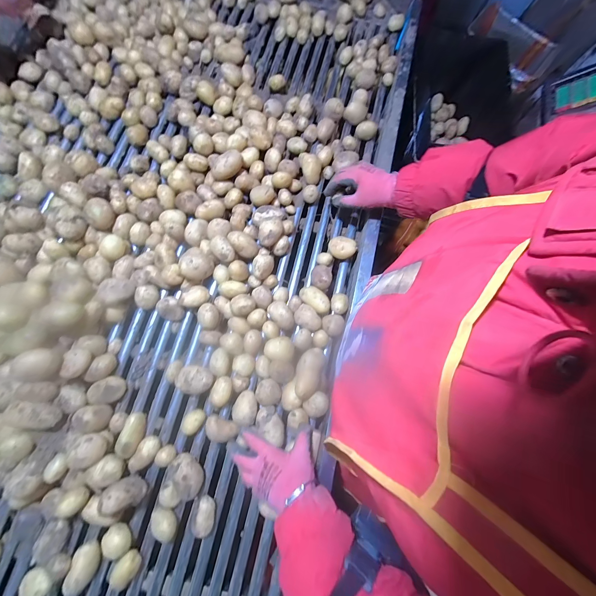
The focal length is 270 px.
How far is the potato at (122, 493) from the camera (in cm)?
42.0
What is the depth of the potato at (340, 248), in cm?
55.8
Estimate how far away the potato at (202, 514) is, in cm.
44.6
